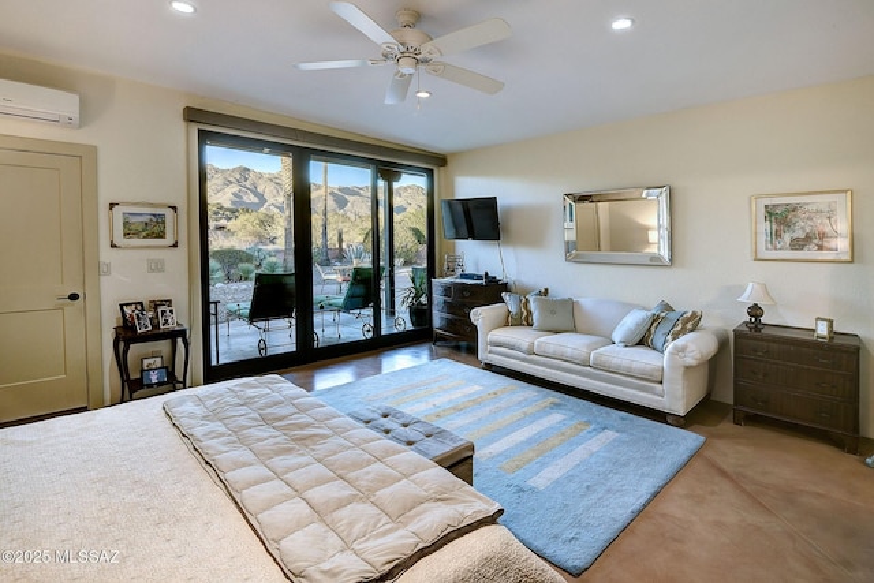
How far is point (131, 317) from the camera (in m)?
3.701
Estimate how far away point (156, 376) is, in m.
3.748
